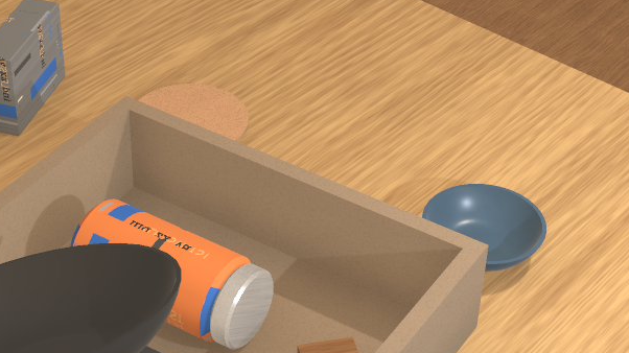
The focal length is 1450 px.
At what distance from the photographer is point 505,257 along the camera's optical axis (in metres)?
1.054

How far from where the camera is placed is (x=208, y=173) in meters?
1.051

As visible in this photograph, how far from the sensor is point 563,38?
2612 millimetres

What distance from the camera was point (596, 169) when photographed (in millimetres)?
1147

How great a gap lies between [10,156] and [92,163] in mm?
119

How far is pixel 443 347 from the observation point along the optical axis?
0.949m

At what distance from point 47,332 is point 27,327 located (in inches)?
0.57

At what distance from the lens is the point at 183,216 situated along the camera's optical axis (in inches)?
42.50

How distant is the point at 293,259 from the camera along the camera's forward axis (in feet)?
3.431

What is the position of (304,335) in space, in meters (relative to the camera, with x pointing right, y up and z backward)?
(-0.007, -0.108, -0.985)

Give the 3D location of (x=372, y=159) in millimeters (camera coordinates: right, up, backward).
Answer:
(46, 14, -1148)

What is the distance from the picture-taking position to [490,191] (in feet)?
3.556

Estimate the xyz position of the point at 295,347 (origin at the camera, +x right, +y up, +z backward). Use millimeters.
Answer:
(-13, -115, -976)

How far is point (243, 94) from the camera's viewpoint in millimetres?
1211
